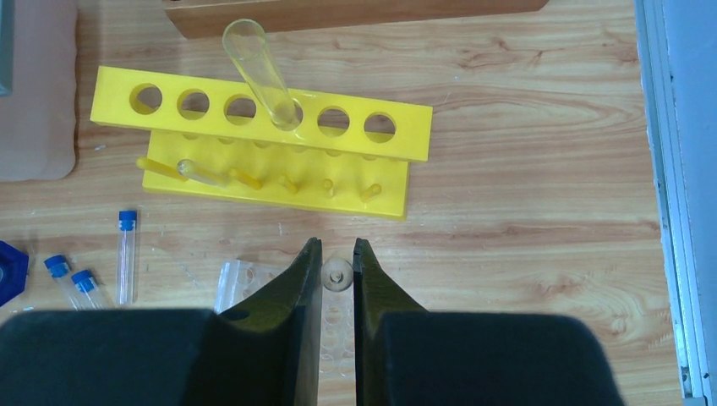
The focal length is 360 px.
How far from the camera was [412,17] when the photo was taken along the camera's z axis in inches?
13.63

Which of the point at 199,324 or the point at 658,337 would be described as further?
the point at 658,337

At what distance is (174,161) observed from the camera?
31.5 cm

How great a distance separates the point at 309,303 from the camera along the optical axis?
89mm

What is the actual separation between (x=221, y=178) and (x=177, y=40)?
0.483 ft

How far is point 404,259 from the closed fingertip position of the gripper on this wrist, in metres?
0.19

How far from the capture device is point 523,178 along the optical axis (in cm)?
34.3

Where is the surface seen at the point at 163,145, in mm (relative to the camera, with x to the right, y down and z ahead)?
(-168, -49, 316)

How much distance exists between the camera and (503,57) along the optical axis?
0.35 metres

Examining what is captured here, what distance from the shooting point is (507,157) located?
1.129ft

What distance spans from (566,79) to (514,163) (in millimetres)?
101

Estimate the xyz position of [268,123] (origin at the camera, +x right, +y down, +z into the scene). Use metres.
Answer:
(-0.059, -0.052, 0.246)

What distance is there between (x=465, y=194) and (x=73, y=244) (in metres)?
0.36

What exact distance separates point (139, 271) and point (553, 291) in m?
0.38

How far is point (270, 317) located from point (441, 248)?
0.28m

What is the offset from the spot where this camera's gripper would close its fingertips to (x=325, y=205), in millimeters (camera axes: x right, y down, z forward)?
(-20, -15, 172)

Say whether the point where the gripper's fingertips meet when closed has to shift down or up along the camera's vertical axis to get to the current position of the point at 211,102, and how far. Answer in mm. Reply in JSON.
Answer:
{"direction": "up", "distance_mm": 86}

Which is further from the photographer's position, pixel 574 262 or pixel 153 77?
pixel 574 262

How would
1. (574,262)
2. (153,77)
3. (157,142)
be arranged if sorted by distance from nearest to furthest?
(153,77) < (157,142) < (574,262)

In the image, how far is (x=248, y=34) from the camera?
0.15 metres

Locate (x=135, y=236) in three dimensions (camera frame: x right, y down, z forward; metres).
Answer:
(-0.196, 0.032, 0.323)

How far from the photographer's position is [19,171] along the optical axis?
0.27 m

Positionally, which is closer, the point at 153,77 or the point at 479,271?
the point at 153,77

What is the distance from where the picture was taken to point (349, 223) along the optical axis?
332 millimetres

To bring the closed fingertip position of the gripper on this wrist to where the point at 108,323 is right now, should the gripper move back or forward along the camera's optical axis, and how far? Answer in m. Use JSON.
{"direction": "back", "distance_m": 0.116}

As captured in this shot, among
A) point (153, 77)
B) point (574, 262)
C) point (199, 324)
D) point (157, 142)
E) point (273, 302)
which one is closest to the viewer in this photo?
point (199, 324)

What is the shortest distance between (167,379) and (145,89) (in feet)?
0.96
